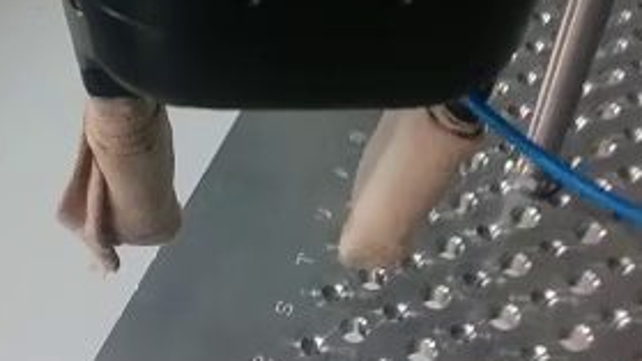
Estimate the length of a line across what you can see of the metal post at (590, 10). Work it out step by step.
True span: about 1.1 cm
Opposite edges: (569, 3), (608, 16)
Apparent span = sqrt((608 - 569)^2 + (16 - 3)^2) = 41 px
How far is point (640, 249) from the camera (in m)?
0.223
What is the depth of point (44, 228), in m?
0.255
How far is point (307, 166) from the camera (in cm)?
26.2
